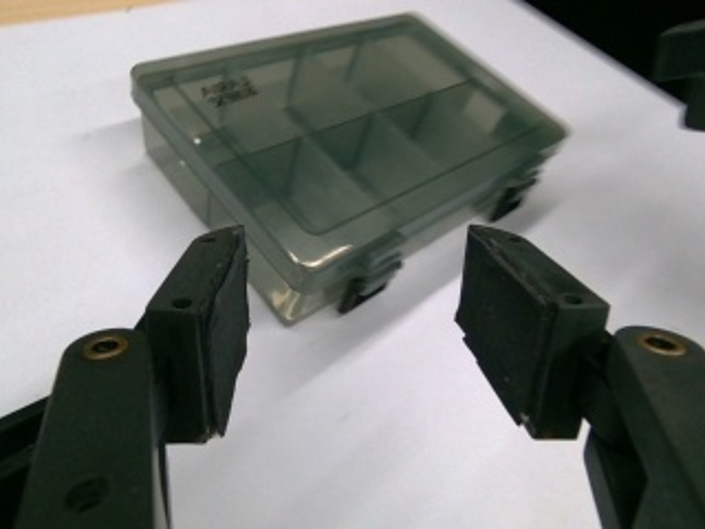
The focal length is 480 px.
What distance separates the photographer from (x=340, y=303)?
8.50 inches

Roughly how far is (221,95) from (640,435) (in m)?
0.21

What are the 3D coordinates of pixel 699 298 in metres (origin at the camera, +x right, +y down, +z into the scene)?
(0.207, 0.020, 0.296)

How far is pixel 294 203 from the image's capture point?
0.19 m

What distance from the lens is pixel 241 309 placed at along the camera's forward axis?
96mm

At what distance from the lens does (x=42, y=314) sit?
17.8cm

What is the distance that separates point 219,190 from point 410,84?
149 millimetres

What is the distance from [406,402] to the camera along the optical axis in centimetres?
19.9

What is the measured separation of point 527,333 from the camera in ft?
0.28

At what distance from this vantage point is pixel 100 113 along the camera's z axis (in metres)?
0.25

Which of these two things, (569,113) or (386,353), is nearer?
(386,353)

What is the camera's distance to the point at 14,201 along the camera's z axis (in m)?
0.20

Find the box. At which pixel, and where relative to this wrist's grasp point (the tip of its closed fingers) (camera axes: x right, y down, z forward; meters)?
[344, 142], offset (-0.008, -0.063, 0.129)

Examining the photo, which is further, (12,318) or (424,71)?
(424,71)

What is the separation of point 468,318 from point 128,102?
0.788ft

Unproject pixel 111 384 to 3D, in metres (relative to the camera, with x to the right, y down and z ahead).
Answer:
(-0.033, 0.016, 0.064)

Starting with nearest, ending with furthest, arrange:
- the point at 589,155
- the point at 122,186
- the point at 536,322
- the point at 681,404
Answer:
1. the point at 681,404
2. the point at 536,322
3. the point at 122,186
4. the point at 589,155

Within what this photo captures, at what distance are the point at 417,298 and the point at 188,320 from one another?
17.1 cm
